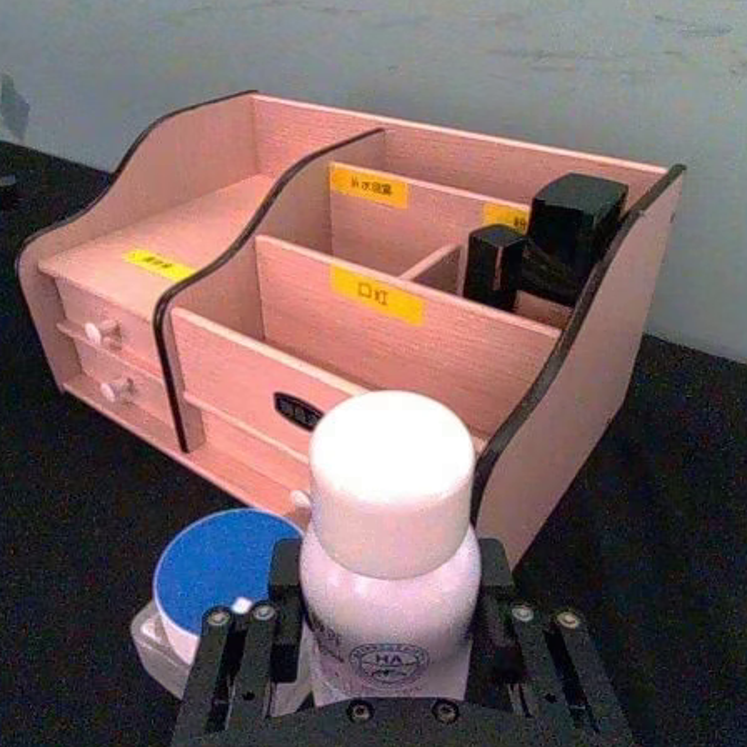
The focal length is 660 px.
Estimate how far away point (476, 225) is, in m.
0.311
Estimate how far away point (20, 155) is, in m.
0.775
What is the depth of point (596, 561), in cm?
28.5
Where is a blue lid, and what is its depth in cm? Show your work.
Location: (215, 564)
Edge pixels: (155, 599), (293, 525)
Apparent size = sqrt((293 - 155)^2 + (599 - 525)^2) = 157 px
Actual size ≈ 5.2 cm
Depth = focal length * actual size / apparent size = 660 * 5.2 / 157 = 21.9 cm
